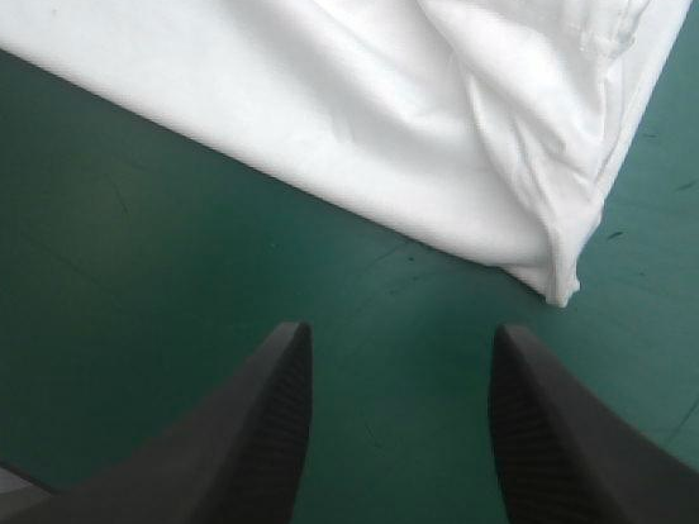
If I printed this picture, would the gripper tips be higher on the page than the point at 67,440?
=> Yes
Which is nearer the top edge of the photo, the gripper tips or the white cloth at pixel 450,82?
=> The white cloth at pixel 450,82
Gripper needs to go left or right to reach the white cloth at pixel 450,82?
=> Right
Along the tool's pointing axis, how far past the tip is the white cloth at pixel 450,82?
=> 146 mm
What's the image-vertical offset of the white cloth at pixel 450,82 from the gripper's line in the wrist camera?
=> 31 mm up
